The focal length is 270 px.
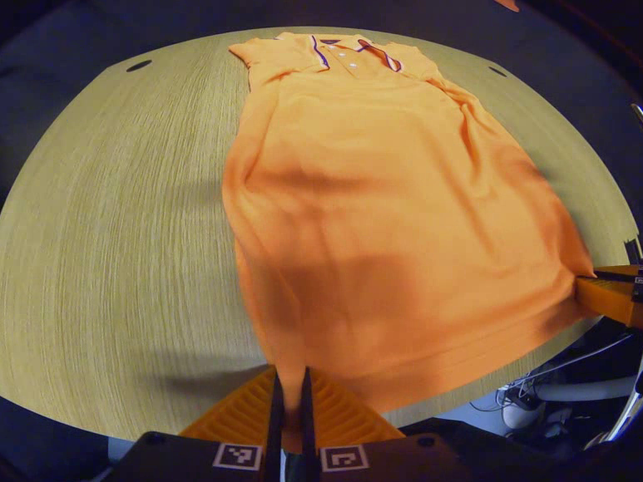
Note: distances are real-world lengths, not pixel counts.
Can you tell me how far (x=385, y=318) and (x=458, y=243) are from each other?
3.24 inches

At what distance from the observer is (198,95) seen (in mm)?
241

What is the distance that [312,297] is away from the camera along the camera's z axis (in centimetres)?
14.8

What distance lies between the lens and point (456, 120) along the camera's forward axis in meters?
0.24

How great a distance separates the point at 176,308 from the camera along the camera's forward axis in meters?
0.14

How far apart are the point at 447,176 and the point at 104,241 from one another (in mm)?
277

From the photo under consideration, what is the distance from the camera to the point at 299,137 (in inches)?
7.94

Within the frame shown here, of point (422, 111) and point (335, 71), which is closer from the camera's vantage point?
point (422, 111)

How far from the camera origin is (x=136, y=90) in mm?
259

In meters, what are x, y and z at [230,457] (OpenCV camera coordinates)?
(-0.026, 0.075, 0.052)

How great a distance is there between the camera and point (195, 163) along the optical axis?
0.19 m

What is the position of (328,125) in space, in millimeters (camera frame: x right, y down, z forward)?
(8, -115, 212)

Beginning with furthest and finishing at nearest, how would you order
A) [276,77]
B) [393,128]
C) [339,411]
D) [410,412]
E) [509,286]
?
[276,77] → [393,128] → [509,286] → [410,412] → [339,411]

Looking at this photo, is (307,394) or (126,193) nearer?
(307,394)

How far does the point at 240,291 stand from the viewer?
14.8 cm

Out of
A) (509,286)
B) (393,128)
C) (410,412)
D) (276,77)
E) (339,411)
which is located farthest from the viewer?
(276,77)

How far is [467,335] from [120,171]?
1.020 feet

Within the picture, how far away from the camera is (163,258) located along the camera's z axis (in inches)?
5.97

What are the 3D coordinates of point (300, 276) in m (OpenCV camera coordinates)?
(-0.012, 0.023, 0.153)

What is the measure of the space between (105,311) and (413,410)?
0.22m

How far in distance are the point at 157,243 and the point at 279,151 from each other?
0.386ft

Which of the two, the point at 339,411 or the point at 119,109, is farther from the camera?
the point at 119,109
